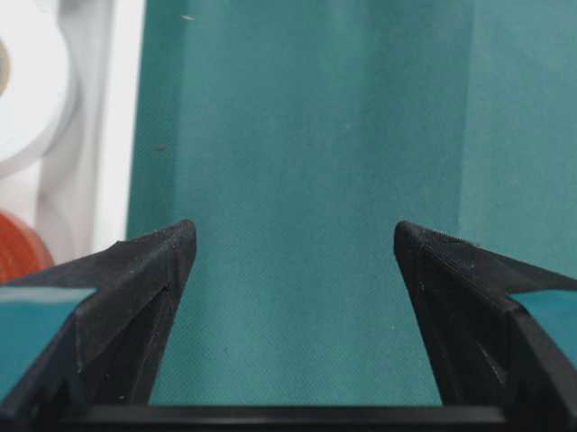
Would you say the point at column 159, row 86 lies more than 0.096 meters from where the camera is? Yes.
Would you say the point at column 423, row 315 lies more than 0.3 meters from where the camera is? No.
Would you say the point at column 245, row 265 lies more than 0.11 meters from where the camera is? Yes.
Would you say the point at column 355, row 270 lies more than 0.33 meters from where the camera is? No.
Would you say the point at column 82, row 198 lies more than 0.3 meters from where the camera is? No.
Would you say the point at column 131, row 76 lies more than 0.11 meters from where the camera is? Yes.
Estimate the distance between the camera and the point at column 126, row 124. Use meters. 0.190 meters.
